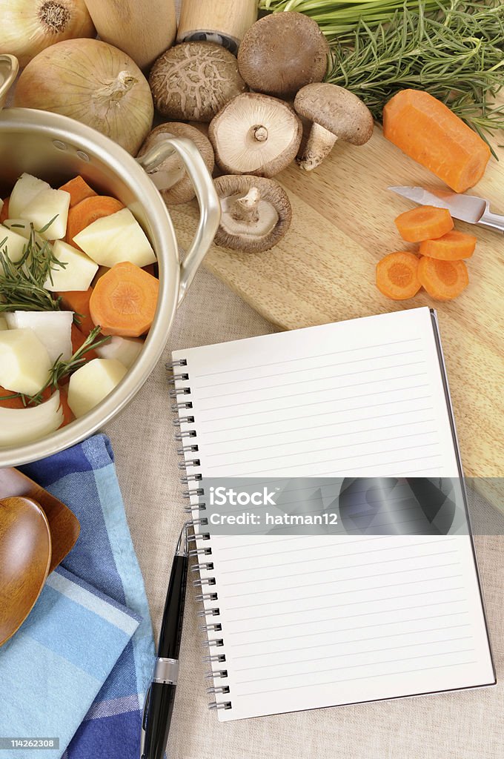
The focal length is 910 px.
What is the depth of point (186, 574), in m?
0.514
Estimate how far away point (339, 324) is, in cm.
51.9
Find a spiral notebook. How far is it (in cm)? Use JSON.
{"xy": [330, 581], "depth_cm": 51.1}
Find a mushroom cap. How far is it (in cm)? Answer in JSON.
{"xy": [194, 81], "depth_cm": 50.8}
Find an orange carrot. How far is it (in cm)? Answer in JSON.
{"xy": [436, 138], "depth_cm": 52.0}
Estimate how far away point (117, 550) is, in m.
0.519
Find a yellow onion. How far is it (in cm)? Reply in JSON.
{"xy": [90, 90], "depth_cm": 48.4}
